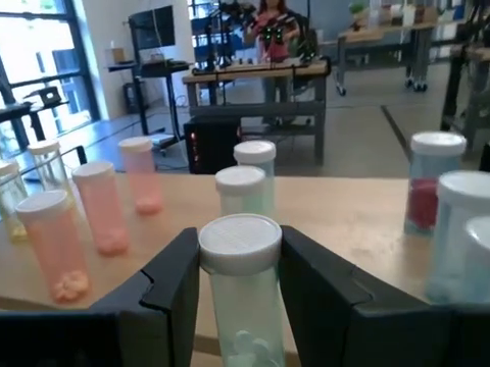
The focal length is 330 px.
If the wrist rolled 180 degrees so the camera is upside down, would the white cap near <240, 238> show up to the left or right of the pink white-capped medicine bottle near <136, 147>?
left
In a pixel editor, which arrow, left or right, would you hold to drag a marker placed on the pink white-capped medicine bottle near <136, 147> over to the white cap near <240, 238>?
right
Suppose a laser rangefinder on the camera measures both. Which reflection returns later, the white cap near <240, 238> or the pink white-capped medicine bottle near <136, 147>?
the pink white-capped medicine bottle
